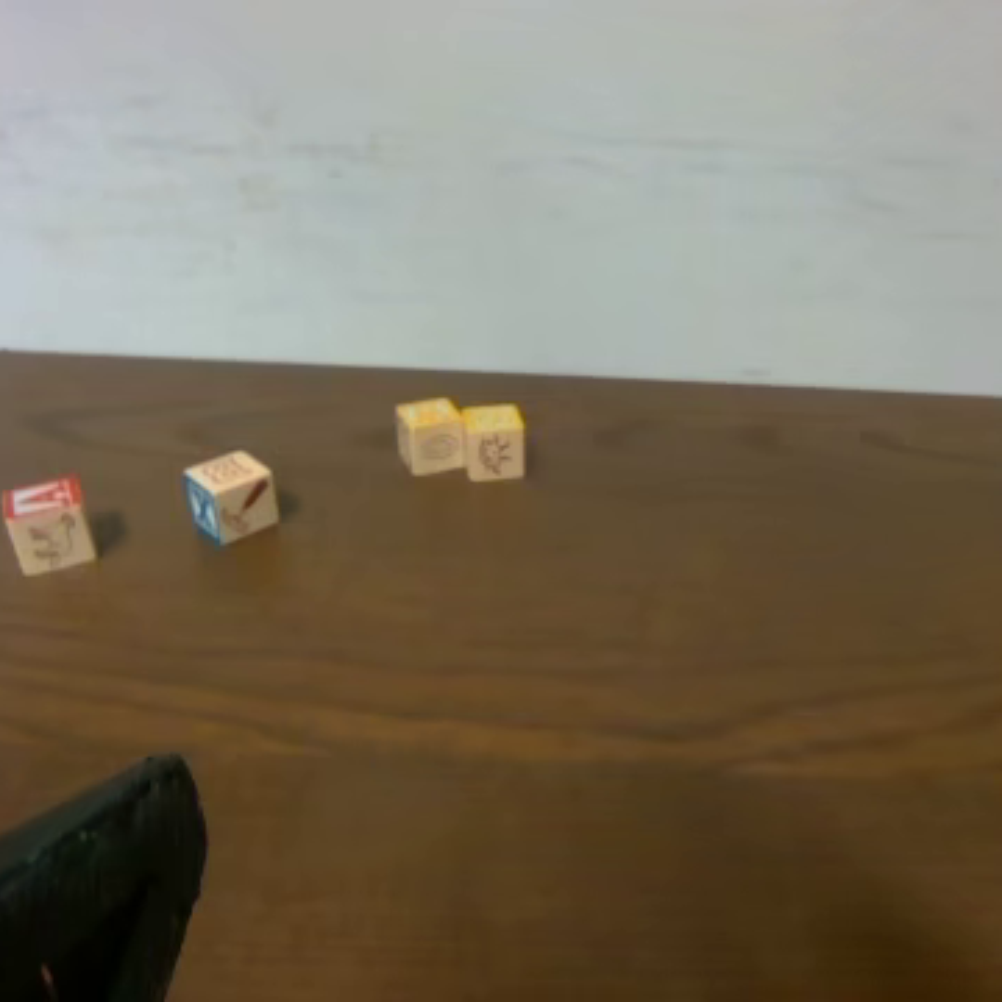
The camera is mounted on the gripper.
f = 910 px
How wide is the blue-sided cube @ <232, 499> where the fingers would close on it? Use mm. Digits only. 39
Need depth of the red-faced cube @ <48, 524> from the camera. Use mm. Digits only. 388
